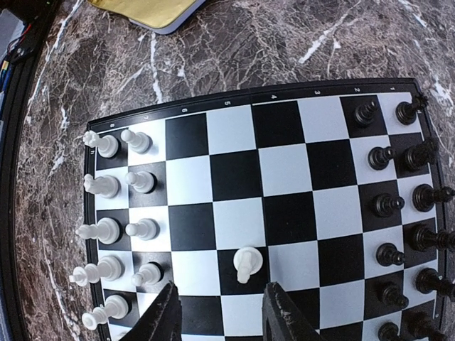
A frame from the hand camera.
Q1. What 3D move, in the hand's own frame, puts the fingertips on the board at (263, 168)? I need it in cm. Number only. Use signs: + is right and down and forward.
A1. [2.7, -2.2, 7.9]

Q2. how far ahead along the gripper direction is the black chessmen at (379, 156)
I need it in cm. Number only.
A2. 6.2

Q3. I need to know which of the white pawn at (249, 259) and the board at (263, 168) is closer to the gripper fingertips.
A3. white pawn

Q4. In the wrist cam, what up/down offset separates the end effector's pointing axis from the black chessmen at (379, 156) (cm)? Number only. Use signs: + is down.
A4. -3.9

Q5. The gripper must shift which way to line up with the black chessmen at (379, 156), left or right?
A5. right

